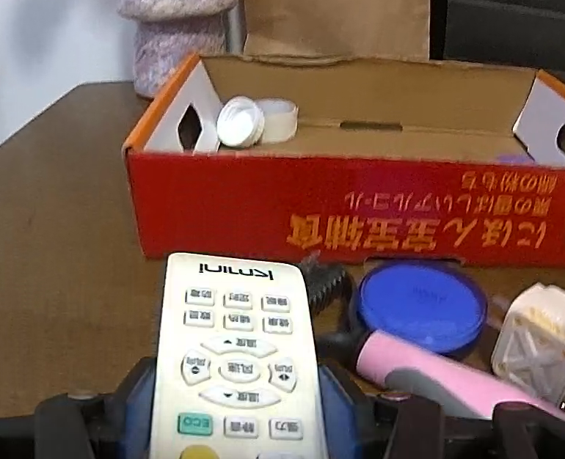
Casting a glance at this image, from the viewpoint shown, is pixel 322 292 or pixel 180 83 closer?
pixel 322 292

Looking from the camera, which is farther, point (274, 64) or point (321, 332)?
point (274, 64)

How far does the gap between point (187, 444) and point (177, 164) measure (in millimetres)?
185

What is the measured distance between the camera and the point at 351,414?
10.9cm

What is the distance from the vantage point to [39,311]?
276 millimetres

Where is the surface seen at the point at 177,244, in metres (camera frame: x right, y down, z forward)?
(-0.061, 0.009, 0.312)

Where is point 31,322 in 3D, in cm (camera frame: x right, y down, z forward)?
(-13.4, 5.0, 26.8)

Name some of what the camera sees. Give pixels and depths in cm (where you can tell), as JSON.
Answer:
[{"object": "red cardboard box", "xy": [392, 217], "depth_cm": 29.7}, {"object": "white remote control", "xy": [238, 378], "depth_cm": 14.0}, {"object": "blue round lid", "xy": [421, 309], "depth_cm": 26.2}, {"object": "white ornate bottle", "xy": [549, 353], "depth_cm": 21.1}, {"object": "pink-handled brush", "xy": [436, 386]}]

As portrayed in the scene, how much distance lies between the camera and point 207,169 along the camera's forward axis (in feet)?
0.928

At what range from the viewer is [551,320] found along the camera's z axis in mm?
214

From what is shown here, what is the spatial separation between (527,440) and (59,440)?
78 millimetres

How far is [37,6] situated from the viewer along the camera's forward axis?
2.088 ft

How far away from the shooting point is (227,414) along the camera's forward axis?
13.0 centimetres

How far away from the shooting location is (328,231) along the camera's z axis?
303 mm

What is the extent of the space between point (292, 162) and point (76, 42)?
0.515m

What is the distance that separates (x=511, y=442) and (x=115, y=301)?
0.241 m

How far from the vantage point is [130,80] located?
64.9 cm

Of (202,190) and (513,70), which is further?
(513,70)
